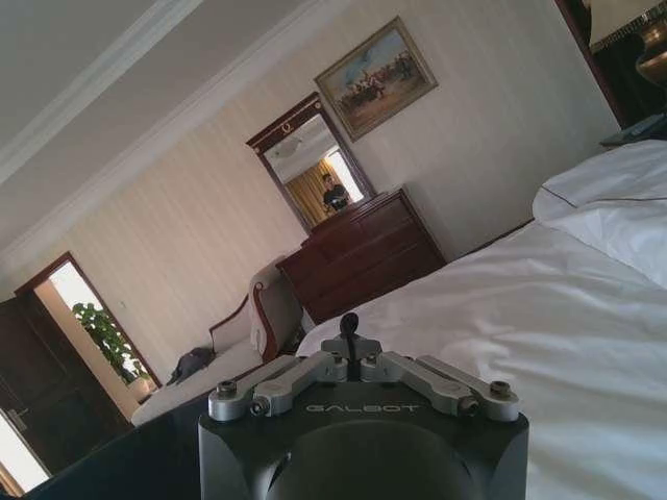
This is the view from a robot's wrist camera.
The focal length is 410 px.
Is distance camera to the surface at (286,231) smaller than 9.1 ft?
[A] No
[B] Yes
A
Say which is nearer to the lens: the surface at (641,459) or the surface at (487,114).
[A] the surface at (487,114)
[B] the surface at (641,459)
B
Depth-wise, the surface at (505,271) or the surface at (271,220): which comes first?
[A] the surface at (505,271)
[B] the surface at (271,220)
A
